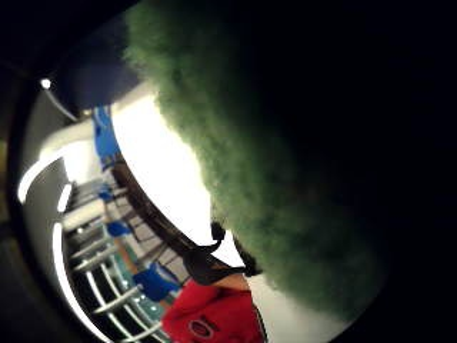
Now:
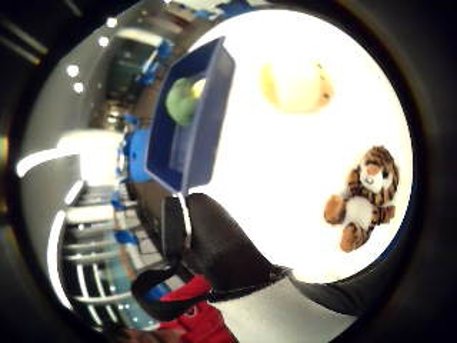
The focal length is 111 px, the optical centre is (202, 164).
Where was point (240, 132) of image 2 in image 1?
out of view
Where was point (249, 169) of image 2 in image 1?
out of view
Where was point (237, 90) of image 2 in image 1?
out of view
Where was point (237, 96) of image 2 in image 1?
out of view
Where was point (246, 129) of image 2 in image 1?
out of view
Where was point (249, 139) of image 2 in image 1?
out of view
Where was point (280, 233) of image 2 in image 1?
out of view
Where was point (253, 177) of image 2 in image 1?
out of view
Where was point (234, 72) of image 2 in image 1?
out of view
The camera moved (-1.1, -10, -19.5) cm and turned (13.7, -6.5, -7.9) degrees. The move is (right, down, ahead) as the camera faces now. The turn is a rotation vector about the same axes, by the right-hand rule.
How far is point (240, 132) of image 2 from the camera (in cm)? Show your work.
In image 1: out of view, so can't triangulate
Depth ≈ 23.5 cm
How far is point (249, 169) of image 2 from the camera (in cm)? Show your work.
In image 1: out of view, so can't triangulate
Depth ≈ 22.0 cm
